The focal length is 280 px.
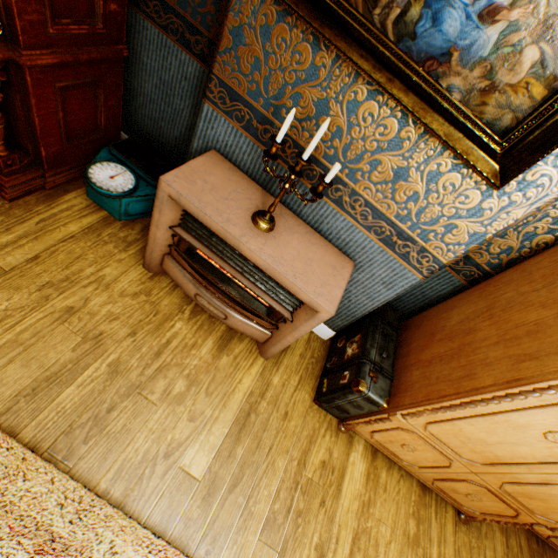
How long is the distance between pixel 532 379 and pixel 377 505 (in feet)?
4.98

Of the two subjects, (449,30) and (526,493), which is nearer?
(449,30)

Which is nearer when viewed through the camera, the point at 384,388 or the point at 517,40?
the point at 517,40

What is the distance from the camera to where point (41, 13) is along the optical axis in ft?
4.60

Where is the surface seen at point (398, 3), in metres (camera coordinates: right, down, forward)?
(0.47, -1.07, 1.08)

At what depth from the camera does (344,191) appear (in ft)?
5.43

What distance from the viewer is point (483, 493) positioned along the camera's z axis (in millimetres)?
1953

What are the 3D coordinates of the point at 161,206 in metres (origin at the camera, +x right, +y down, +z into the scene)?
(-0.68, -0.42, 1.61)

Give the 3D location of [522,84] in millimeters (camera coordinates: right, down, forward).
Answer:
(942, -753, 1078)

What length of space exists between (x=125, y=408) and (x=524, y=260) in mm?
2634

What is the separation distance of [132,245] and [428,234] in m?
2.09

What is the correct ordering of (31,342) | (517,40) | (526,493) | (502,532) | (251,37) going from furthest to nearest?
(502,532)
(526,493)
(31,342)
(251,37)
(517,40)

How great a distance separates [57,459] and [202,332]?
101 centimetres

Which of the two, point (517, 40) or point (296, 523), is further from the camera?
point (296, 523)

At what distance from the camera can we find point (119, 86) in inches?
81.5

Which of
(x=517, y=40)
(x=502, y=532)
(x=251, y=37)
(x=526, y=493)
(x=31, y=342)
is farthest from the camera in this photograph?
(x=502, y=532)

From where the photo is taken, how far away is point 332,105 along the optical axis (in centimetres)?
141

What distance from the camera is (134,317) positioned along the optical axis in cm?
193

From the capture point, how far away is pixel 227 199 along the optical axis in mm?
1638

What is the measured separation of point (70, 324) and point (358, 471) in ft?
7.43

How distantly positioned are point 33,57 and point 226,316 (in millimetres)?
1801

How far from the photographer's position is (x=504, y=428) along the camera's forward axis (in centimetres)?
146

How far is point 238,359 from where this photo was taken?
6.95 feet
